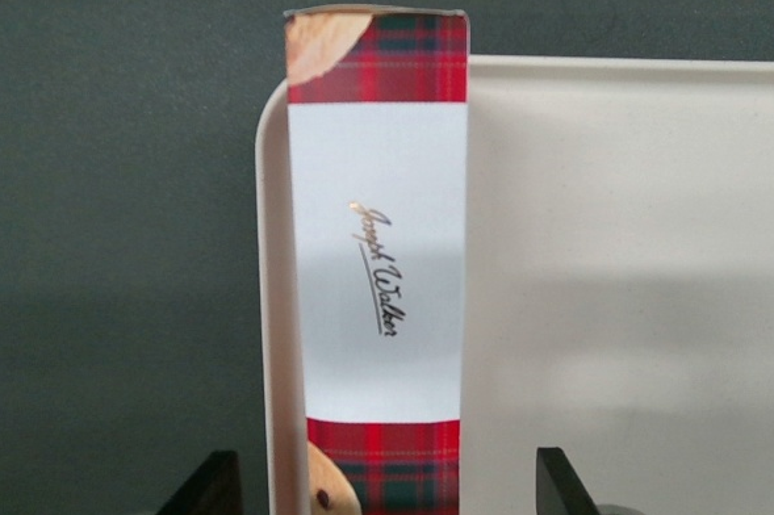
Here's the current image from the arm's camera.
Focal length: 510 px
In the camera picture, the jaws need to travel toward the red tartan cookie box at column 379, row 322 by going up.
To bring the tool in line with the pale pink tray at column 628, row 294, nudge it right.
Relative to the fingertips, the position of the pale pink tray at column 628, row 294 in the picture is higher.
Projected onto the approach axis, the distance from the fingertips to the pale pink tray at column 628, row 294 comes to 4.2 cm.
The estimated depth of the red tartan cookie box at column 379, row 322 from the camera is 11.5 cm.
